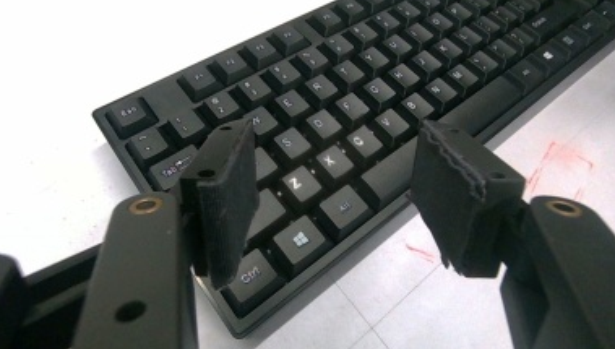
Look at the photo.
> Find the distance between pixel (x=526, y=299) and the camera. I need it in centimeters. A rough figure will do.
7
> Along the viewing direction, how far away is pixel (x=339, y=172) (centimeters)? A rough figure will do.
16
> Could you work out the distance between pixel (x=534, y=70) and pixel (x=614, y=185) (centimeters)? A rough figure will do.
8
> What's the distance to pixel (x=614, y=185) from the camera position (centimeters)? A rough figure will do.
18
